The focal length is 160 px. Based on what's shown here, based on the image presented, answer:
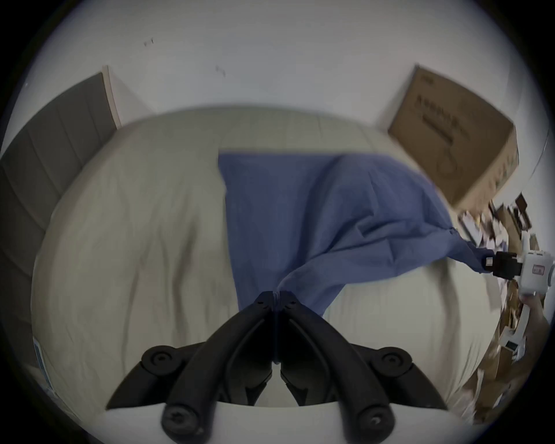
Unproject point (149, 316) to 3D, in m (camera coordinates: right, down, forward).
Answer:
(-0.154, 0.113, 0.136)

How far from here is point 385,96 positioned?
56.0 cm

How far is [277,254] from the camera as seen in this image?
0.662 ft

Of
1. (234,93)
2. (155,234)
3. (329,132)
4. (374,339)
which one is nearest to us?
(374,339)

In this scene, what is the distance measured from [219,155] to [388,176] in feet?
1.276

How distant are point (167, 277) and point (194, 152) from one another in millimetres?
277

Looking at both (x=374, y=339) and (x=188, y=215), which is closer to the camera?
(x=374, y=339)

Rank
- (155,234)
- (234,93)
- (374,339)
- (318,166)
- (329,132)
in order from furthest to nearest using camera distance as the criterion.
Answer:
(234,93)
(329,132)
(318,166)
(155,234)
(374,339)

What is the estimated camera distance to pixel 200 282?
0.174 m

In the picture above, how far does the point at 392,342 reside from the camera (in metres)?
0.150

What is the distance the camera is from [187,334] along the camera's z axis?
0.447 feet

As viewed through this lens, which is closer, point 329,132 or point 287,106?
point 329,132

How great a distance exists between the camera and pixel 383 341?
0.150 metres

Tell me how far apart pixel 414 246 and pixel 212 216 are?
0.339 metres

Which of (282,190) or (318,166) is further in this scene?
(318,166)

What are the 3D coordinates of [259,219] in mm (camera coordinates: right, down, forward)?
(-26, -4, 224)

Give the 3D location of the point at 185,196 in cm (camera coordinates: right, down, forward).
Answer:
(-15.4, -4.3, 24.4)

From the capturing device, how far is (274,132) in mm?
408

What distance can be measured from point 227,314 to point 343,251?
160 millimetres

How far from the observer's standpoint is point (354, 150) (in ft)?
1.394

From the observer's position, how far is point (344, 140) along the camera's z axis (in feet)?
1.499

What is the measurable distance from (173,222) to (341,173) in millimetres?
296

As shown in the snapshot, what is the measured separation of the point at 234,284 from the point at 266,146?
12.21 inches
